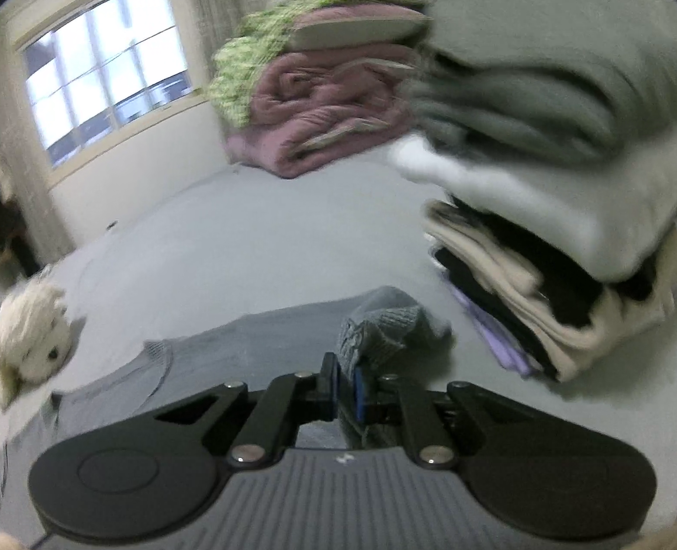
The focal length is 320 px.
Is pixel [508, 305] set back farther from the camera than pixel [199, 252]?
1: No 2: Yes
1: No

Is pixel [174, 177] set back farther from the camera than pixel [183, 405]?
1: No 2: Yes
2: Yes

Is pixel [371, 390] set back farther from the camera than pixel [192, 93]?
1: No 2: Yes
1: No

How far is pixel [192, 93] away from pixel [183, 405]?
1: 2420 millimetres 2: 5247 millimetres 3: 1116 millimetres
1: 2420 millimetres

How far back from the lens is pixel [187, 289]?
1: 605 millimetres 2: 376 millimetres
2: 376 millimetres

